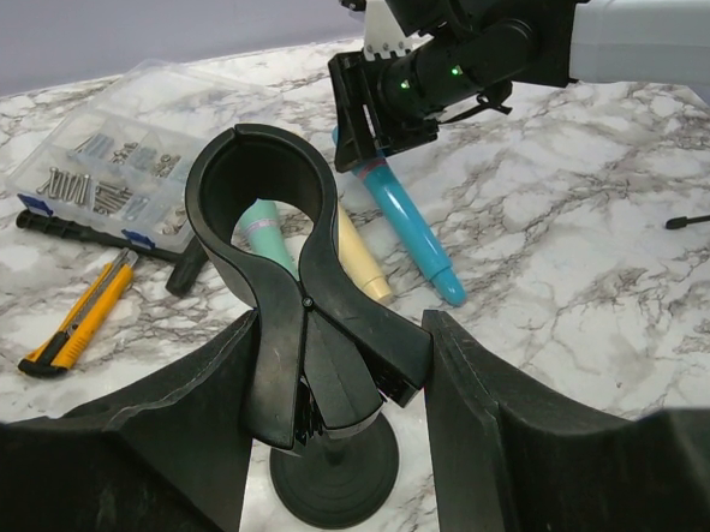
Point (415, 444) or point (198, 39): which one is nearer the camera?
point (415, 444)
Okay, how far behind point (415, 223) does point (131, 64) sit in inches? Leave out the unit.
6.1
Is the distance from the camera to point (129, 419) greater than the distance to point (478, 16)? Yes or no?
No
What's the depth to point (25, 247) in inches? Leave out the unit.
19.5
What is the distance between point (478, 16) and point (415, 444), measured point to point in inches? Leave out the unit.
13.8
